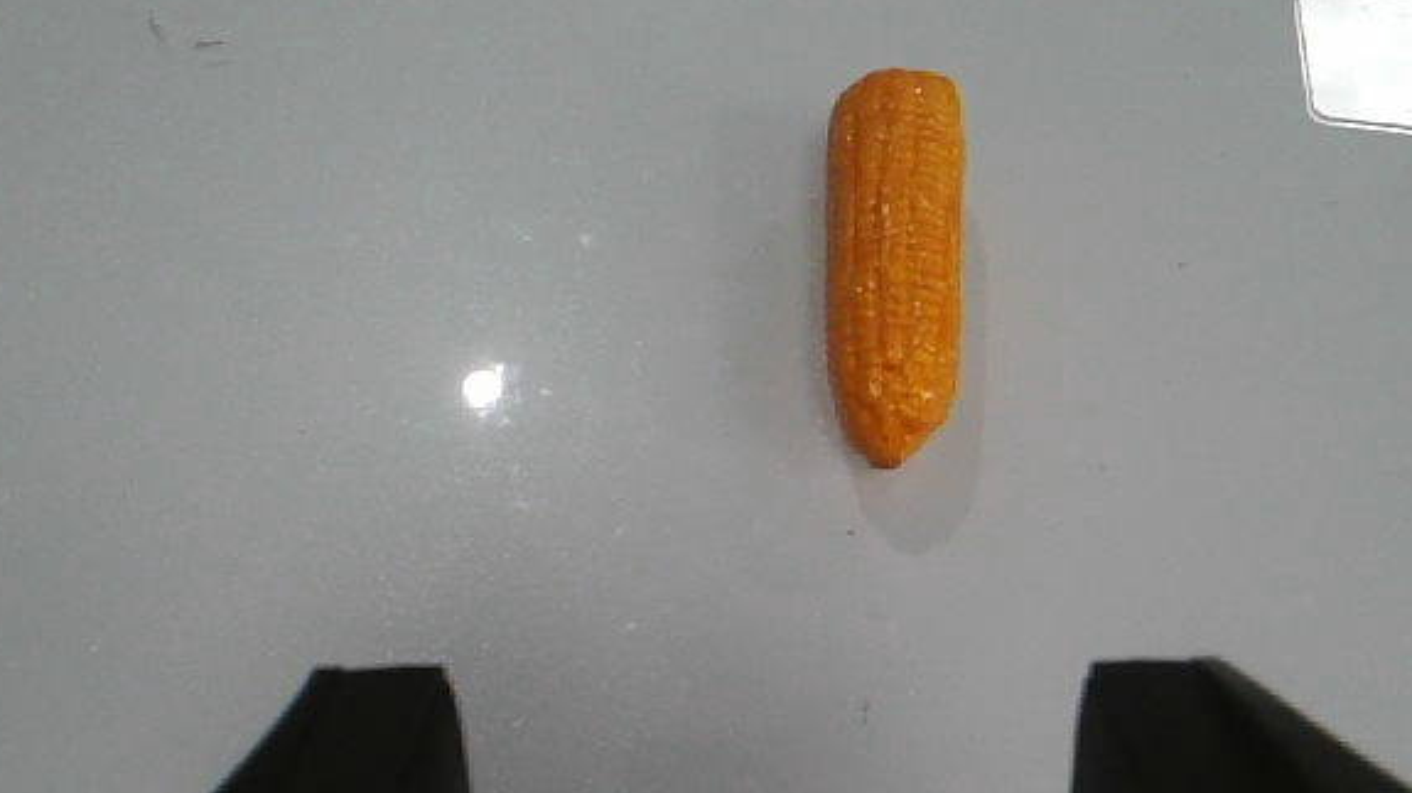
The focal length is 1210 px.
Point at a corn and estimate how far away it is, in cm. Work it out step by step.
Position in the image: (892, 150)
Endpoints: (828, 268), (958, 268)
Size in pixels = 958 - 828 = 130 px
Real size ≈ 3.8 cm
Distance = focal length · real size / size in pixels = 1210 · 3.8 / 130 = 35.4 cm
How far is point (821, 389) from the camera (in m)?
0.375
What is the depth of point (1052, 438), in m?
0.368
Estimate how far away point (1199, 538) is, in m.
0.353
